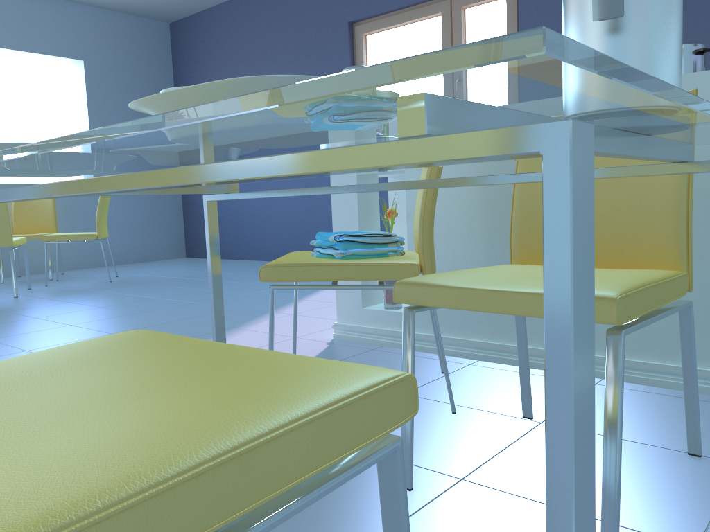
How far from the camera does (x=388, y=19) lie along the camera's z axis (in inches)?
187

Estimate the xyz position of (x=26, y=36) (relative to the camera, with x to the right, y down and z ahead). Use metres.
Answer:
(-2.91, -2.03, 5.44)

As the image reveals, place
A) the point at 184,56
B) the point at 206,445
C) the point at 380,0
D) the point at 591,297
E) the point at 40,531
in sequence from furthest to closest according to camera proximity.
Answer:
the point at 184,56 → the point at 380,0 → the point at 206,445 → the point at 591,297 → the point at 40,531

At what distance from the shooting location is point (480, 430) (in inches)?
54.1

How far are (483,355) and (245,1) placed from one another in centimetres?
488

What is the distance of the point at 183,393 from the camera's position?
1.54 feet

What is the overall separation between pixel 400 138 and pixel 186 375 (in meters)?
0.29

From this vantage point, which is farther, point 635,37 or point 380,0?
point 380,0

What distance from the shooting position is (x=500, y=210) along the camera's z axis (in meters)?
1.88

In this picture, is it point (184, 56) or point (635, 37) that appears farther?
point (184, 56)

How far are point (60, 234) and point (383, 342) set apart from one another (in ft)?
10.9

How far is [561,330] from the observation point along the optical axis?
310 millimetres

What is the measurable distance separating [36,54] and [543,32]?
631 centimetres

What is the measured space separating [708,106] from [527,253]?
0.81 m

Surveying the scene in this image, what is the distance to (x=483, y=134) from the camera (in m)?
0.33

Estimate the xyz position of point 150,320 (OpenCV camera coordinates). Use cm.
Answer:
(-98, 26, 295)

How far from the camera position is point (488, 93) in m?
0.36

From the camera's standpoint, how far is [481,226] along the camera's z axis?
1.92 meters

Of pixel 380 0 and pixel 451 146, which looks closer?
pixel 451 146

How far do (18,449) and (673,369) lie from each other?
160cm

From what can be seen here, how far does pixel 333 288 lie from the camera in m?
1.47

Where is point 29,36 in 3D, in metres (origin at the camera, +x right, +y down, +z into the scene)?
(-2.89, -2.04, 5.46)

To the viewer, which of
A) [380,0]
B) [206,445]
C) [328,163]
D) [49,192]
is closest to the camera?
[206,445]
